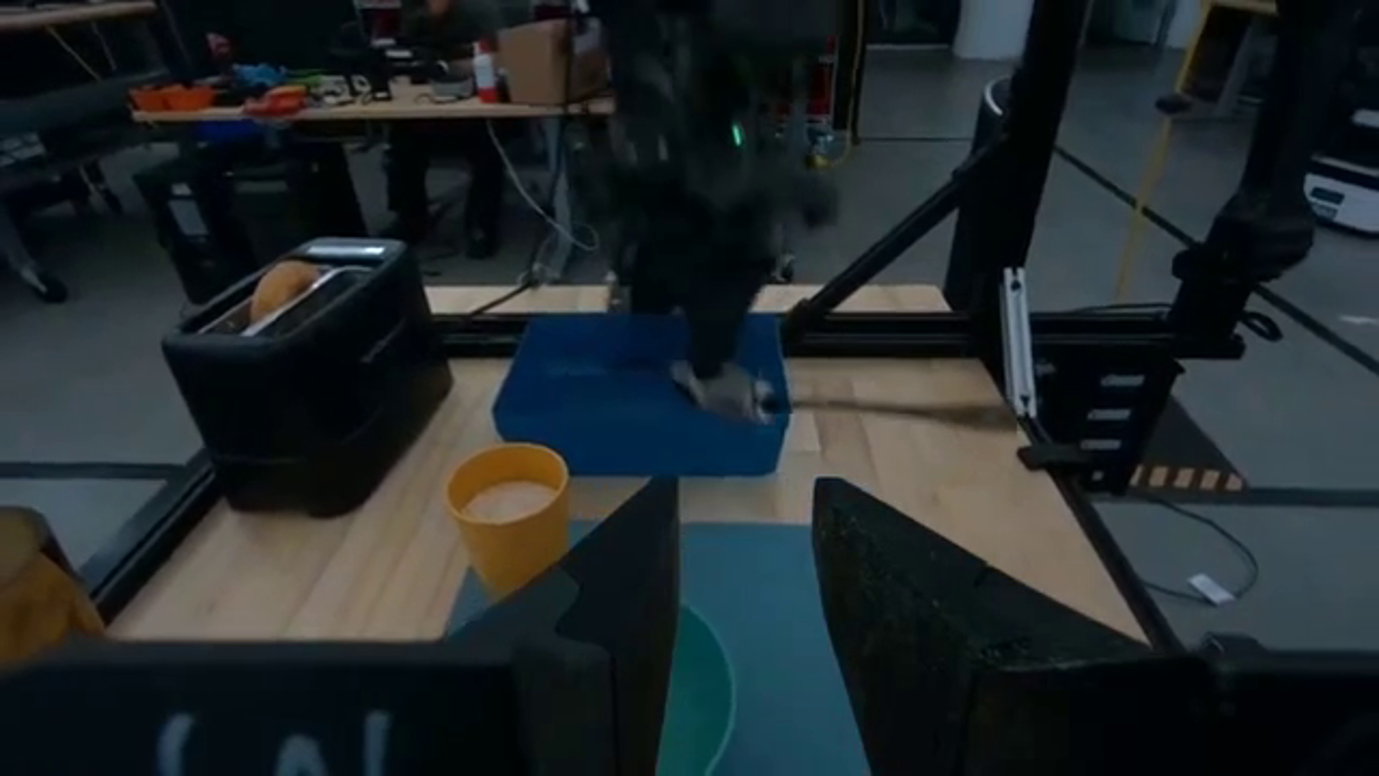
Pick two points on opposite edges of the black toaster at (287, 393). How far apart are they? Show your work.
Real span ≈ 20.8 cm
Edge pixels: (201, 431), (431, 332)
Span in pixels = √((431 - 201)² + (431 - 332)²) = 250 px
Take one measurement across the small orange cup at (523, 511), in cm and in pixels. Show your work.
Real span ≈ 7.0 cm
Edge pixels: (462, 536), (568, 494)
Span in pixels = √((568 - 462)² + (536 - 494)²) = 114 px
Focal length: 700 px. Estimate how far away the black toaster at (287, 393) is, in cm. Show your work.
Distance = focal length × real span / span in pixels = 700 × 20.8 / 250 = 58.2 cm
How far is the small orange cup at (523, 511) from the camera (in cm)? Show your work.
Distance = focal length × real span / span in pixels = 700 × 7.0 / 114 = 43.0 cm
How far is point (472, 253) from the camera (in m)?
3.42
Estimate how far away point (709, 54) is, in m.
0.35
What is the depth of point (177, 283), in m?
3.18
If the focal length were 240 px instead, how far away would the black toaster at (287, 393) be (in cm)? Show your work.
Distance = focal length × real span / span in pixels = 240 × 20.8 / 250 = 20.0 cm
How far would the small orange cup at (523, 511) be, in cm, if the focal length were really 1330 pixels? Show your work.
Distance = focal length × real span / span in pixels = 1330 × 7.0 / 114 = 81.7 cm
